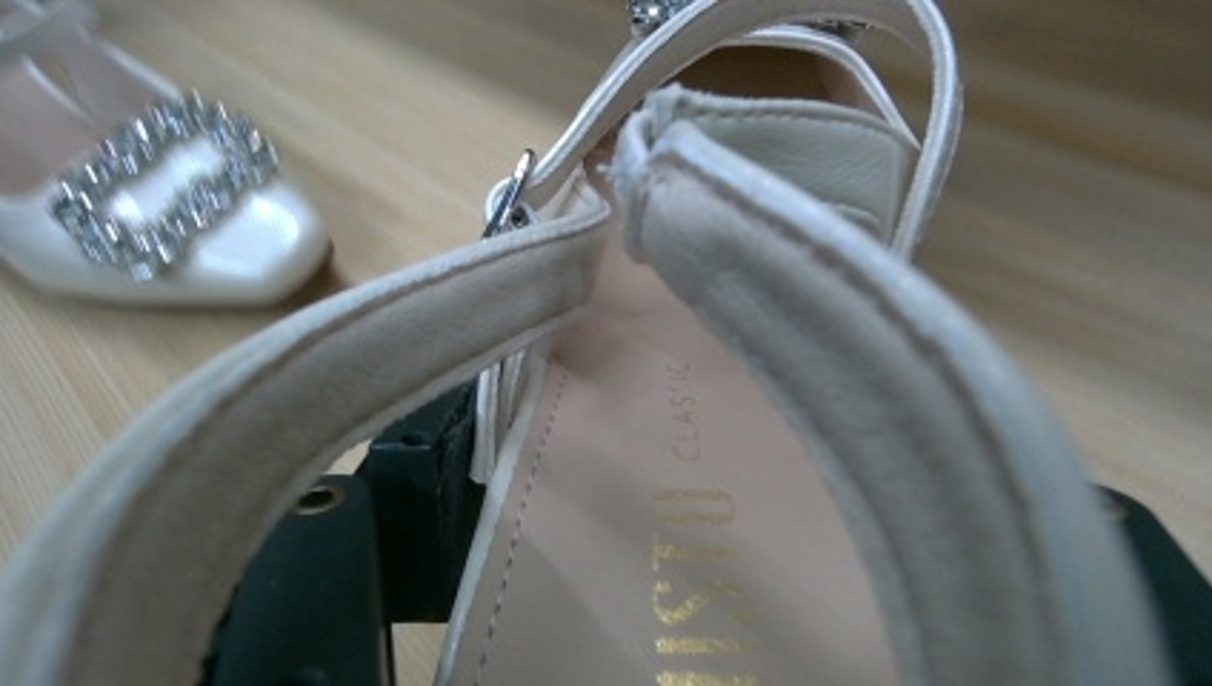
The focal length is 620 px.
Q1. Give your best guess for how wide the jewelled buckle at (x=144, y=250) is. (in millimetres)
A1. ~57 mm.

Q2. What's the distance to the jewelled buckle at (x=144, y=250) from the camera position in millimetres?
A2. ~172 mm.

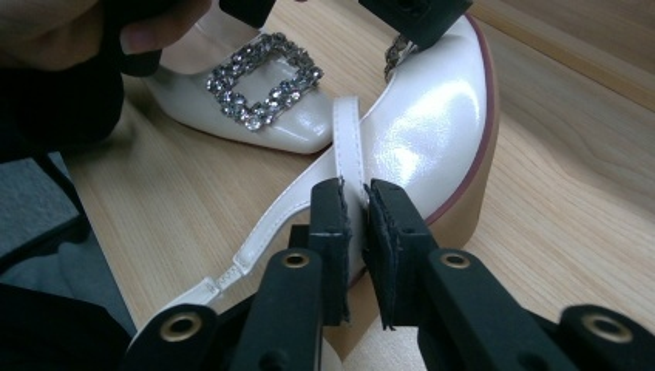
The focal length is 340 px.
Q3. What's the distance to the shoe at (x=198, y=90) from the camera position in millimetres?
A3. ~179 mm.

